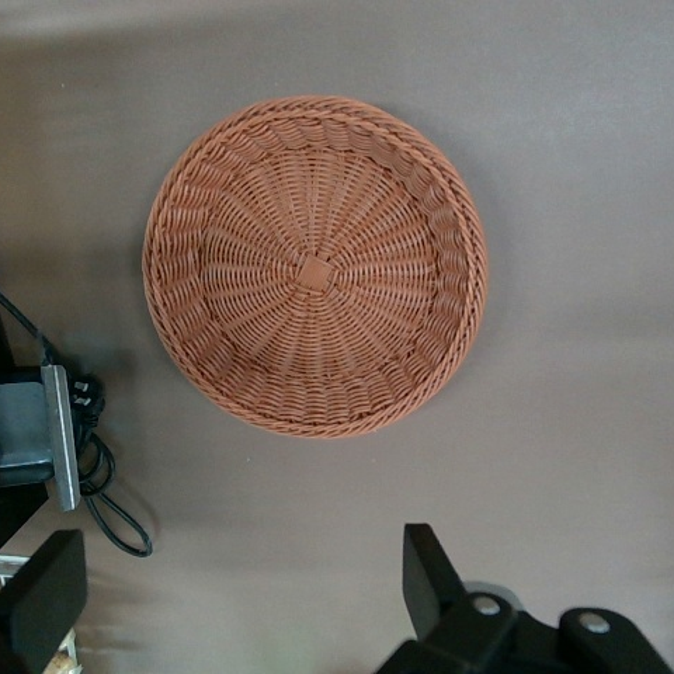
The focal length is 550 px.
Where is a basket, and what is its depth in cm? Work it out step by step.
Location: (316, 252)
Opposite edges: (143, 267), (486, 267)
Size in pixels = 486 - 143 = 343 px
Physical size ≈ 28.9 cm
Distance = focal length × physical size / size in pixels = 550 × 28.9 / 343 = 46.3 cm
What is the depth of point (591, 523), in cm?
57.5
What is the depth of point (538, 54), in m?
0.438
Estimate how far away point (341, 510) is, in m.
0.598
